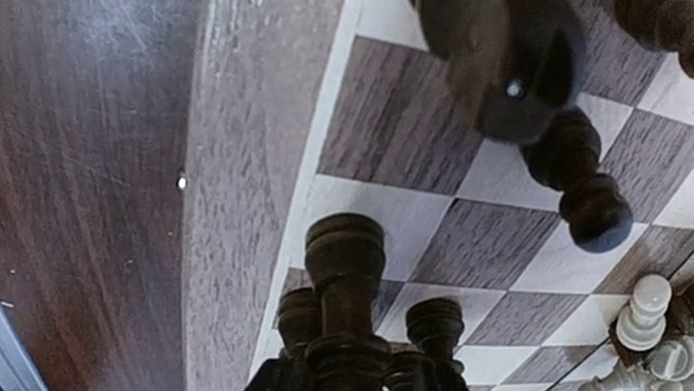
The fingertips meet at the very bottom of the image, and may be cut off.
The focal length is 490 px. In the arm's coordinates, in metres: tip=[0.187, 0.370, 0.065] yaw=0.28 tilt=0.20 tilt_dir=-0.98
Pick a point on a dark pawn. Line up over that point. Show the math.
Dark pawn: pixel (659, 3)
Going straight down, the gripper lands at: (342, 212)
Error right in the image: about 0.050 m
Error up in the image: about 0.075 m
Image right, in the arm's axes = (cos(yaw), sin(yaw)) = (cos(0.28), sin(0.28)) = (0.961, 0.276)
Image up, in the arm's axes = (-sin(yaw), cos(yaw)) = (-0.276, 0.961)
Move = error right * image right + error up * image up = 0.050 * (0.961, 0.276) + 0.075 * (-0.276, 0.961) = (0.027, 0.086) m
New position = tip + move = (0.187, 0.370) + (0.027, 0.086) = (0.214, 0.456) m
Length of the move = sqrt(0.027^2 + 0.086^2) = 0.090 m
Lined up before moving (within 0.02 m)? 0.090 >= 0.02, so no
